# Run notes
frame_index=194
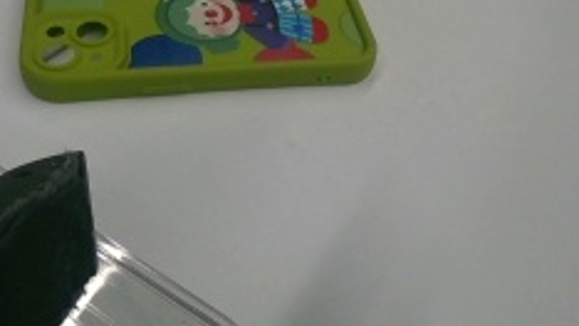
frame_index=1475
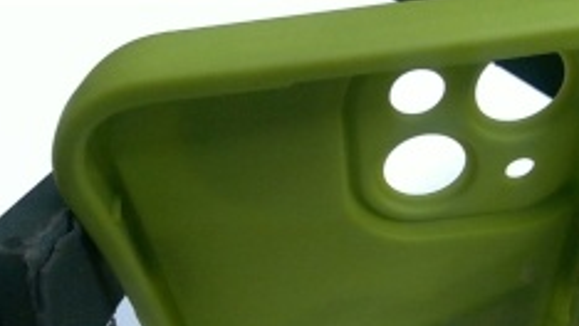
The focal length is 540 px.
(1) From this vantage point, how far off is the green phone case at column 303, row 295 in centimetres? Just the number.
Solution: 8.7
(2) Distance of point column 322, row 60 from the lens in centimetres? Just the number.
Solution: 5.7
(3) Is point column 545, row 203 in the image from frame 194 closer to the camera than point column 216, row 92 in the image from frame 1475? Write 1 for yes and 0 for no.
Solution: 0
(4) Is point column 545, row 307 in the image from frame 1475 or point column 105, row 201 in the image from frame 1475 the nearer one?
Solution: point column 105, row 201 in the image from frame 1475
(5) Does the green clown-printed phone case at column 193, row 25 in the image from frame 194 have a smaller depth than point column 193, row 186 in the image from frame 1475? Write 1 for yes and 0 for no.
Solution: 0
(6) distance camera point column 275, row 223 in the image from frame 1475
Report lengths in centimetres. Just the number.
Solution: 7.8
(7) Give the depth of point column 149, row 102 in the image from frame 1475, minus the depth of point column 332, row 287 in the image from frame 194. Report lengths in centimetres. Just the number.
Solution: -12.5
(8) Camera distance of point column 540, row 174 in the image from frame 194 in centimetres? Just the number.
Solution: 22.9
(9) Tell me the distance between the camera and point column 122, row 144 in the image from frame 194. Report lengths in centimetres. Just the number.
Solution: 20.5
